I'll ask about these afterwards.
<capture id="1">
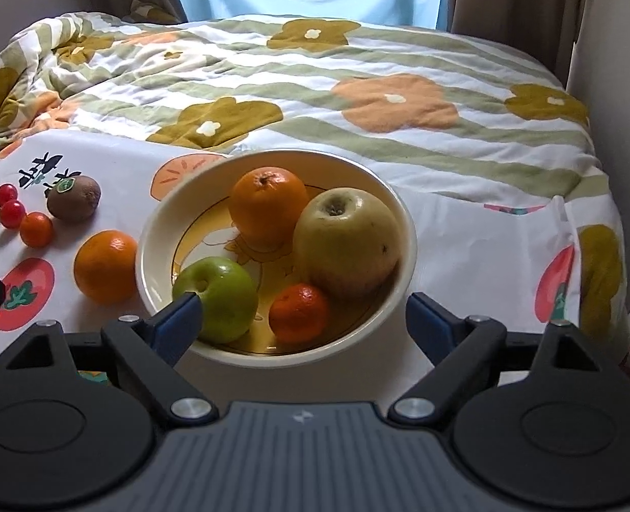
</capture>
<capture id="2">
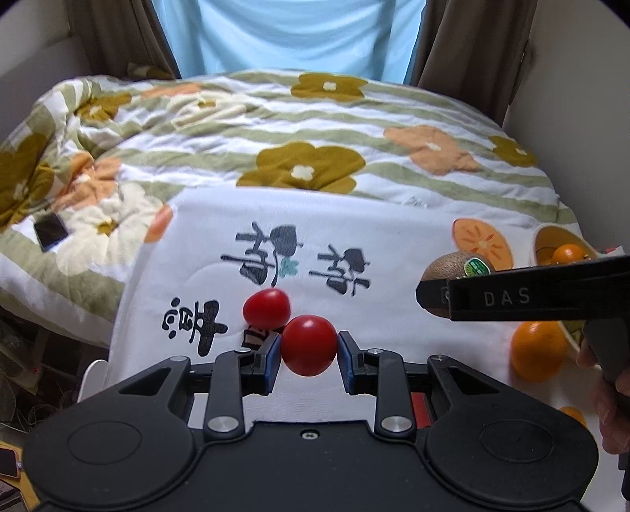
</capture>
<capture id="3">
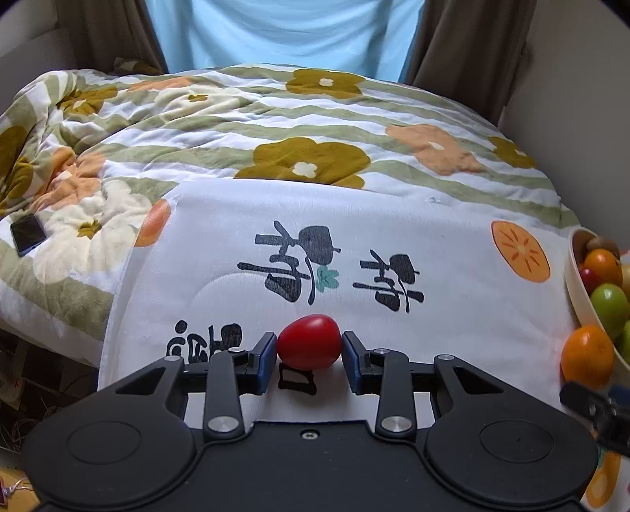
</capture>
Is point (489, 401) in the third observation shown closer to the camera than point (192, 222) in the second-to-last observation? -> yes
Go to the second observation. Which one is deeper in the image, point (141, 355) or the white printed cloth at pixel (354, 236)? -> white printed cloth at pixel (354, 236)
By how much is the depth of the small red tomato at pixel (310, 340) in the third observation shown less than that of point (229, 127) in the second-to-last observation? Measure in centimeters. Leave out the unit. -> 59.6
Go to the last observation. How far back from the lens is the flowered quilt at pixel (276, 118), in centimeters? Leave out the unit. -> 71.1
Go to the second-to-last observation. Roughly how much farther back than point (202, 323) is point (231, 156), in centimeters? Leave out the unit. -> 44.6
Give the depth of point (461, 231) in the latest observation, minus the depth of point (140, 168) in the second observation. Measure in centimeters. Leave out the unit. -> -39.1
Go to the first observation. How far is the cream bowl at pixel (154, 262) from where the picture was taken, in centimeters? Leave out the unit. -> 26.0
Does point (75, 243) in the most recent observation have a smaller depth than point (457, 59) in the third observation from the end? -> yes
